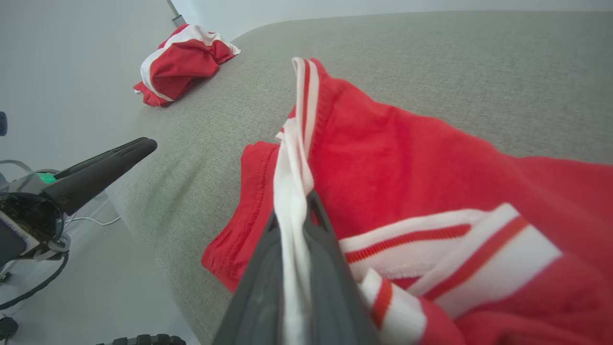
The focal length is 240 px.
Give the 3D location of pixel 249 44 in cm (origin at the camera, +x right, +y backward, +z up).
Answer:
(-10.0, -42.5, 23.2)

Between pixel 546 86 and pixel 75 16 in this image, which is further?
pixel 75 16

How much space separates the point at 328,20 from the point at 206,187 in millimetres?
326

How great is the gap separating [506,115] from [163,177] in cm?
34.2

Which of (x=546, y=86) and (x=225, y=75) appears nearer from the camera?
(x=546, y=86)

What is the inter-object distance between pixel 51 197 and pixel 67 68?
0.883 meters

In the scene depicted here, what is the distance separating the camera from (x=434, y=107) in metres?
0.184

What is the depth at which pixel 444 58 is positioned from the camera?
0.709ft

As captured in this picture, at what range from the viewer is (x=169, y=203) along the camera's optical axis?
255mm

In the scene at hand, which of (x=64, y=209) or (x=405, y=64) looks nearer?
(x=64, y=209)

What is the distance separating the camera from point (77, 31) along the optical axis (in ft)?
2.305

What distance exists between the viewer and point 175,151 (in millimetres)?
304

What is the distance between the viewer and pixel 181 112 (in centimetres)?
35.5

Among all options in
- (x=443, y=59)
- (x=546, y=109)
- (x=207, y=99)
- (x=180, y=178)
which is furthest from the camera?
(x=207, y=99)

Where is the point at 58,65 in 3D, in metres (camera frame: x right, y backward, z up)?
(-0.775, -0.698, 0.334)

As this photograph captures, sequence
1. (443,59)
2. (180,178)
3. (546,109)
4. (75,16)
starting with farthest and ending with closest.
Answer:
(75,16)
(180,178)
(443,59)
(546,109)

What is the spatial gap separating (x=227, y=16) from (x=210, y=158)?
0.793 m

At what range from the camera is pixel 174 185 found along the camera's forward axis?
268 mm

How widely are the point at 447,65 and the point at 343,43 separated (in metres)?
0.139

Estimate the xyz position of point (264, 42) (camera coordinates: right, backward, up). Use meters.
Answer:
(-0.069, -0.401, 0.221)

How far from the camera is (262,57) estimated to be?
0.360m

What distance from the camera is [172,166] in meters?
0.290

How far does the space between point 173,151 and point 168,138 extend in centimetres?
3.5
